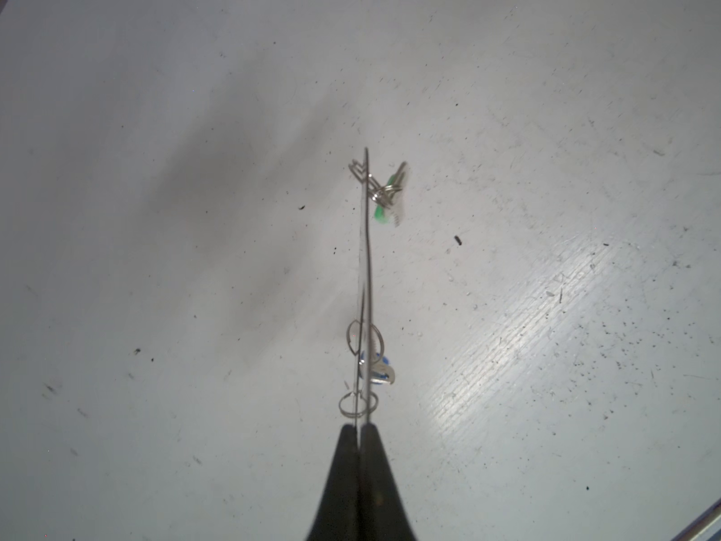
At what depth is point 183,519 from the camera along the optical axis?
0.964 ft

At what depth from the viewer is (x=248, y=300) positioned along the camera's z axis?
10.40 inches

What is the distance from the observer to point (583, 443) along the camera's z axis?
0.259m

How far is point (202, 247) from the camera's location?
0.262 m

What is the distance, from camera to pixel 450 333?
0.839ft

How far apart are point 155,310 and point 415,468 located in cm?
26.5

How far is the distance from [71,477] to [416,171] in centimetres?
42.2

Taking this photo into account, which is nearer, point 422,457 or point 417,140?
point 417,140

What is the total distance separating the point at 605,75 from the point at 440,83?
12.1cm

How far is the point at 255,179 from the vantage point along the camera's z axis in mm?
252

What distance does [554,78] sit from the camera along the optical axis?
22.8cm

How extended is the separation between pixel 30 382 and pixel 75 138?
22.0 cm

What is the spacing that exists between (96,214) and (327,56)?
0.236 m

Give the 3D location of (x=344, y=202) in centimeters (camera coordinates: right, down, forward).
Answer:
(-1.3, -5.3, 24.9)

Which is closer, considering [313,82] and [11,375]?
[313,82]

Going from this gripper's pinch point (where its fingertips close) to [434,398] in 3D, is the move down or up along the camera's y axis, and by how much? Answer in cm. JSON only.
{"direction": "down", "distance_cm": 5.3}

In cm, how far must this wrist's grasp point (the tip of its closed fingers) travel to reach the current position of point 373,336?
16.8

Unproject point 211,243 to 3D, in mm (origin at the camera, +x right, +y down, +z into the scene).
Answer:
(-129, -22, 261)

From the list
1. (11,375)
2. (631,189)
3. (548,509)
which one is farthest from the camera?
(11,375)

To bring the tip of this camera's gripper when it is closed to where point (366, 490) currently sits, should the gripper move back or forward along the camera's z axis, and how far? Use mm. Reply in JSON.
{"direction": "back", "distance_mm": 26}

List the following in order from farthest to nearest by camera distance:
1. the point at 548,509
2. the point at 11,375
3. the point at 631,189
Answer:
the point at 11,375
the point at 548,509
the point at 631,189

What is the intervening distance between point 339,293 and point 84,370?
25.1 centimetres

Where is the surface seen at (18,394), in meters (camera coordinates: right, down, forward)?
(-0.329, 0.111, 0.290)

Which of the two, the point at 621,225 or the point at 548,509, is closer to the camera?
the point at 621,225

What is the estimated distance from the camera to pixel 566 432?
0.259m

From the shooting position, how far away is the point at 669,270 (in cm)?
23.9

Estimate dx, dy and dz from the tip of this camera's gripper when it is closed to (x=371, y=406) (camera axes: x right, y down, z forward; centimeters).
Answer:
(1.1, 6.2, 17.4)
